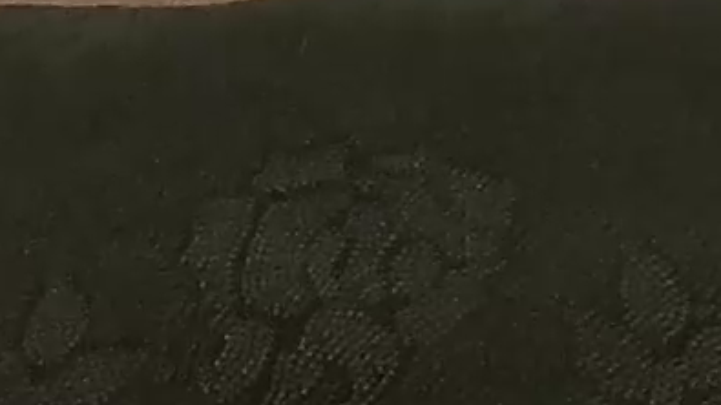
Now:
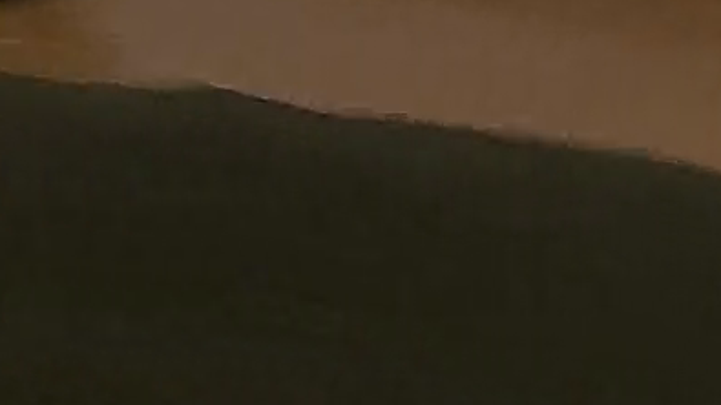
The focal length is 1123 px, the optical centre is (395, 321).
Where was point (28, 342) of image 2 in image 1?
out of view
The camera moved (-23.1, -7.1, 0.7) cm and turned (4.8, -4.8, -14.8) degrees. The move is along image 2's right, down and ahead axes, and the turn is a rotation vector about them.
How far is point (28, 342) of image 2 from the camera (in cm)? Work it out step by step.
In image 1: out of view, so can't triangulate
Depth ≈ 36.8 cm
